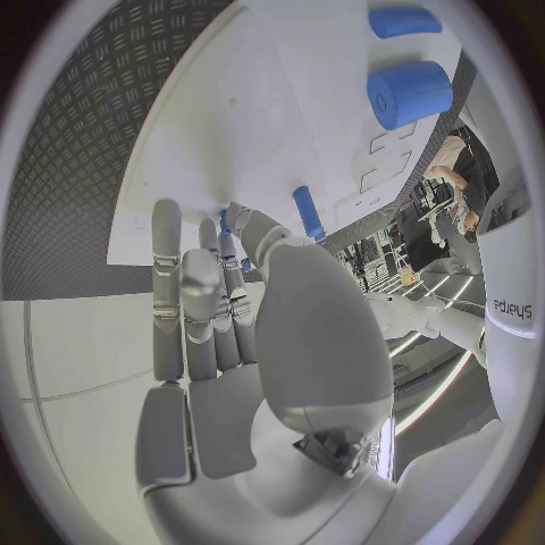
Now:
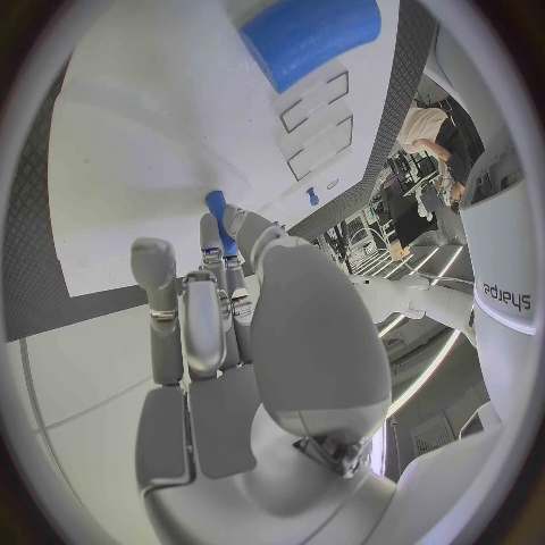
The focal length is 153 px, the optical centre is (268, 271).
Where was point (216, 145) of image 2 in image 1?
[316, 144]
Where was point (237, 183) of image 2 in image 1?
[314, 183]
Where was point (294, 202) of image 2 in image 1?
[342, 212]
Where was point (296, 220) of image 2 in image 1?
[332, 232]
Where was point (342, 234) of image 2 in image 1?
[361, 251]
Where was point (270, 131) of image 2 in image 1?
[356, 147]
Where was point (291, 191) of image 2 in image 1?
[343, 201]
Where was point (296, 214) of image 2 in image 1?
[338, 225]
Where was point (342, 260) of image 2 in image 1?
[360, 276]
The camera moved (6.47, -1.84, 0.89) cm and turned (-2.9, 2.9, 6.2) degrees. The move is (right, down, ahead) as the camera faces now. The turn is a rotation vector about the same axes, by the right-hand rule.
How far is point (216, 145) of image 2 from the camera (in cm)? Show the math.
Match in image 1: (316, 144)
Lens distortion: too large to triangulate
Depth by eye ≈ 9.7 cm
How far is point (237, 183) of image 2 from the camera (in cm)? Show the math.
Match in image 1: (314, 183)
Lens distortion: too large to triangulate
Depth by eye ≈ 14.1 cm
